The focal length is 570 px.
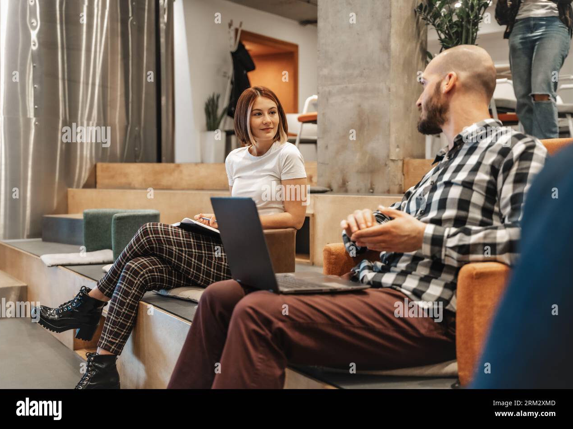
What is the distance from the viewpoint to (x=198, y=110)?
7444mm

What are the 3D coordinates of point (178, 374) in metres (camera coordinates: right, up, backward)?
(-0.30, -0.45, -1.60)

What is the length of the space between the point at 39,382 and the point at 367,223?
2040 mm

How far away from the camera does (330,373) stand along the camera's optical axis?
5.09 ft

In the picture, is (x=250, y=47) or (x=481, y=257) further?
(x=250, y=47)

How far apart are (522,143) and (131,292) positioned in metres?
1.64

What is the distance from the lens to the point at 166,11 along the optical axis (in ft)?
21.6

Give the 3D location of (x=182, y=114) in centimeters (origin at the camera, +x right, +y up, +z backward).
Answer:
(-133, 129, -728)

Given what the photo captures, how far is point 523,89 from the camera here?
3.33 metres

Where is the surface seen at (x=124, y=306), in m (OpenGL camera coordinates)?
(-0.68, -0.39, -2.39)

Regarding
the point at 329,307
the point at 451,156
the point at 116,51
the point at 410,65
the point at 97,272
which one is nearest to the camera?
the point at 329,307

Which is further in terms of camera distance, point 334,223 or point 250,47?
point 250,47

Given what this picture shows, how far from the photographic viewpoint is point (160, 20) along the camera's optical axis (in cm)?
653

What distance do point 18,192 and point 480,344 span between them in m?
4.97

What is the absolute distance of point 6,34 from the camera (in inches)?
206

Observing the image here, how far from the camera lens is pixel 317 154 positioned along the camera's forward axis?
4.34 meters

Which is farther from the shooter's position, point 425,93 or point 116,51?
point 116,51

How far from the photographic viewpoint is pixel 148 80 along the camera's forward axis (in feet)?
20.9

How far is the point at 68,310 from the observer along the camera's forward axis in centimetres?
258

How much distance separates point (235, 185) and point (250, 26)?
20.6 feet

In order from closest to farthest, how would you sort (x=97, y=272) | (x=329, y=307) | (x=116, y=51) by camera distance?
(x=329, y=307), (x=97, y=272), (x=116, y=51)

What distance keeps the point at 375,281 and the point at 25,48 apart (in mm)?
4908

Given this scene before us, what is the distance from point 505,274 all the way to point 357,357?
43 centimetres
